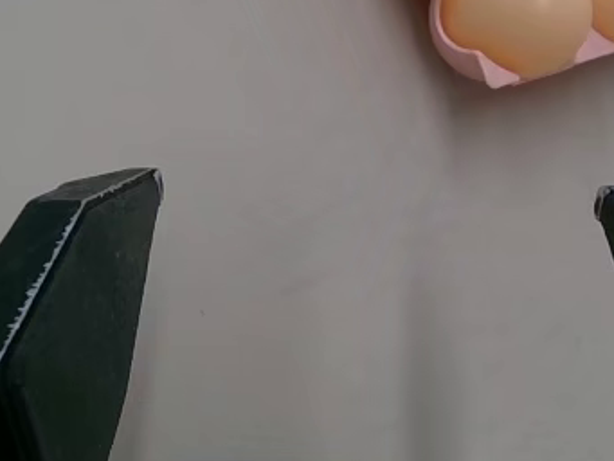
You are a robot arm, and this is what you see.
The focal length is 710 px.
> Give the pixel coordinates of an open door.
I'd need a view that shows the open door, and this one doesn't.
> How far into the scene is the carton, counting from the camera, in centimeters?
21.1 cm
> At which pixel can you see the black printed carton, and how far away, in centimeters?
This image doesn't seem to have a black printed carton in it.
> Quick one: depth of the spot at x=132, y=216, in centimeters?
9.2 cm
